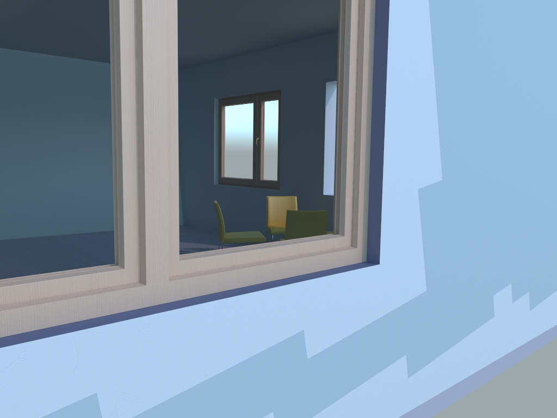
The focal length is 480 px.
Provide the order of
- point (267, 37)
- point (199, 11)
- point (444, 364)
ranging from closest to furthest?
point (444, 364)
point (199, 11)
point (267, 37)

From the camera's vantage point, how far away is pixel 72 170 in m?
6.83

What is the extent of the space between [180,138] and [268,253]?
6.52m

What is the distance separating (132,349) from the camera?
126 centimetres

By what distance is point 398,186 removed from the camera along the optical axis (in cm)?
197

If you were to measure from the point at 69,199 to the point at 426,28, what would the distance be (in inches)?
237

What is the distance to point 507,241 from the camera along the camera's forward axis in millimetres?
2715

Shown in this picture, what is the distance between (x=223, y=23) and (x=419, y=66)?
3.48 metres

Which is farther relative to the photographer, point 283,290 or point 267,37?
point 267,37

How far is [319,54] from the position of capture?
5459 millimetres

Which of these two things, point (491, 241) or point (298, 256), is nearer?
point (298, 256)

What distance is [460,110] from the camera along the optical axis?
224cm

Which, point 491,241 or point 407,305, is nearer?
point 407,305

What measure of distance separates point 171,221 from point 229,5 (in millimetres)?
3530

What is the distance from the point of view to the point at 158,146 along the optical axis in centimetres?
132

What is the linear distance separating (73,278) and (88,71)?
260 inches

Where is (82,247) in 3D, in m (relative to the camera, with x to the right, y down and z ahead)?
(-2.38, 0.47, 5.88)

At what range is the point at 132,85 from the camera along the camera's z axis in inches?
50.7

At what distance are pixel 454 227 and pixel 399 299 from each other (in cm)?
51

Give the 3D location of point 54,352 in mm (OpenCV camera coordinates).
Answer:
(-523, 334, 1125)

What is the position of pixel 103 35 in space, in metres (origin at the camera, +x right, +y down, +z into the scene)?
(-2.02, -2.00, 5.55)

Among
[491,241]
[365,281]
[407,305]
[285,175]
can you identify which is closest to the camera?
[365,281]

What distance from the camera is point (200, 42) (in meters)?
5.85
